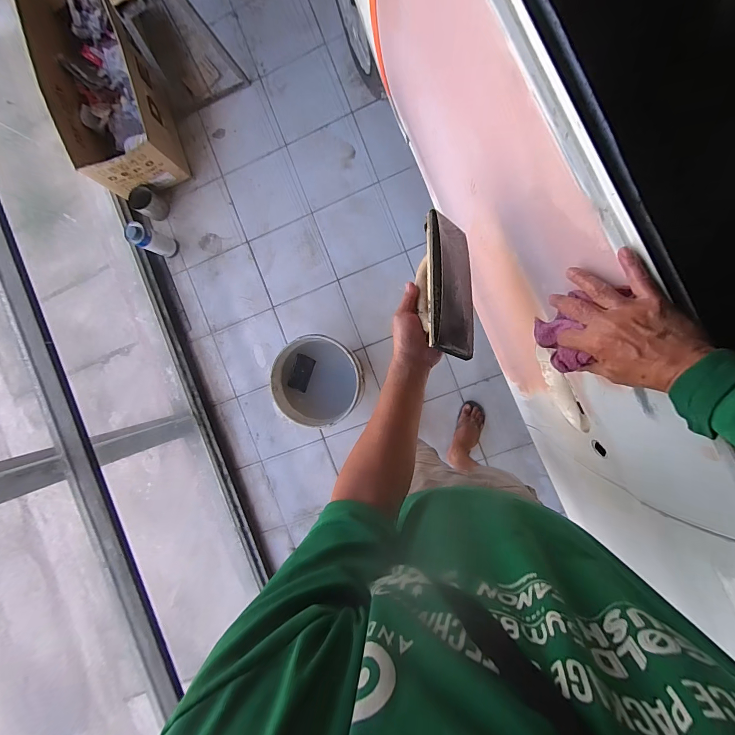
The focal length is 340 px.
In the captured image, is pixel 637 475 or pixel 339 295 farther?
pixel 339 295

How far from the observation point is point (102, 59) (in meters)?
1.376

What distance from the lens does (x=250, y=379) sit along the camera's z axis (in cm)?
160.8

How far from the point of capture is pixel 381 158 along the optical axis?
138.8 centimetres

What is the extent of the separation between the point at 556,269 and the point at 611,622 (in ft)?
1.385

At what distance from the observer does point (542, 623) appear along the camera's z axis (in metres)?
0.233

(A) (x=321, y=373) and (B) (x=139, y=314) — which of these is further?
(B) (x=139, y=314)

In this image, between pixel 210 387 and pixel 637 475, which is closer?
pixel 637 475

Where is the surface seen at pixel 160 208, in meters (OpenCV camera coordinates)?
(-0.919, -0.706, 1.512)

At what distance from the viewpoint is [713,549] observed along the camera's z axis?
50.3cm

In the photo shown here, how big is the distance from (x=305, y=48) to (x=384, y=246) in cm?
91.2

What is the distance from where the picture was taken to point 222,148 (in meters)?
1.483

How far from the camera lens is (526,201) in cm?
50.7

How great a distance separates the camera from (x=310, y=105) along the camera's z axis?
4.727ft

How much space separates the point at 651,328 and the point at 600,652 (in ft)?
1.018

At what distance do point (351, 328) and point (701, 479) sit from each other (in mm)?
1201

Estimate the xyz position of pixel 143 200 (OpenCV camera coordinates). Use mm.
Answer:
(-966, -719, 1464)

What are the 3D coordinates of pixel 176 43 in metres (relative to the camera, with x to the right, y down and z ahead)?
(-0.836, -1.418, 1.489)

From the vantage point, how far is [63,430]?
0.995 m

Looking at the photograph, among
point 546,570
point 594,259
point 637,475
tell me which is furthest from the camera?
point 637,475

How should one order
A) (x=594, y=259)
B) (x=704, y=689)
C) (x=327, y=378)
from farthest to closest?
(x=327, y=378) → (x=594, y=259) → (x=704, y=689)

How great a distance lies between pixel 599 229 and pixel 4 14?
281.2 centimetres

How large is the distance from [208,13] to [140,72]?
18.54 inches
